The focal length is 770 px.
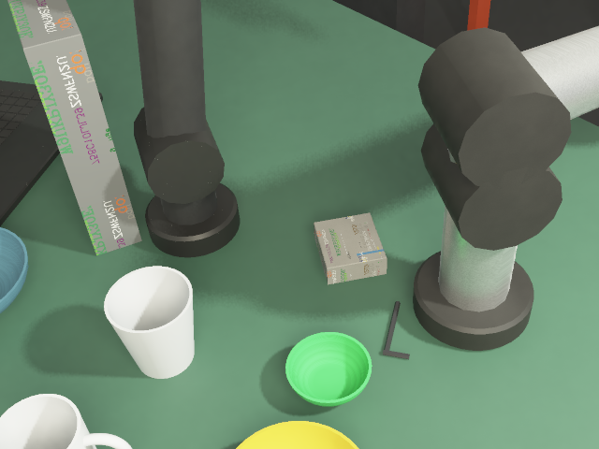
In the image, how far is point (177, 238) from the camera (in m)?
0.897

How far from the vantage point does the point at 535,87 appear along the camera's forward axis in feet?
1.950

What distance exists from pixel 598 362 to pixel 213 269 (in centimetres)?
43.3

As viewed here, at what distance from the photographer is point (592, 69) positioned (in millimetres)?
679

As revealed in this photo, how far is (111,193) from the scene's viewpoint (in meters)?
0.883

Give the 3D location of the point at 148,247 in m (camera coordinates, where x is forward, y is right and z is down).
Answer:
(0.938, -0.185, 0.028)

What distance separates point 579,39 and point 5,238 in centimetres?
67.1

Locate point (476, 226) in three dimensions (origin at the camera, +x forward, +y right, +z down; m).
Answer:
(0.675, 0.157, 0.002)

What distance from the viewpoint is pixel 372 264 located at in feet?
2.832

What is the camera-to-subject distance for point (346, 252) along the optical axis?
0.871 meters

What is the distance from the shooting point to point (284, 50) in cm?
125.1

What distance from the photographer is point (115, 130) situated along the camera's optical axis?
1120 millimetres

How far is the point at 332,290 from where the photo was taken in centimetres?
86.7

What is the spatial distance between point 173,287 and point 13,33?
2.578ft

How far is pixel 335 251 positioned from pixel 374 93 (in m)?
0.363

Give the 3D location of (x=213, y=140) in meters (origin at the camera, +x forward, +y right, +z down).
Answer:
(0.848, -0.095, -0.093)

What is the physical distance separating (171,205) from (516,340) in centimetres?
41.3
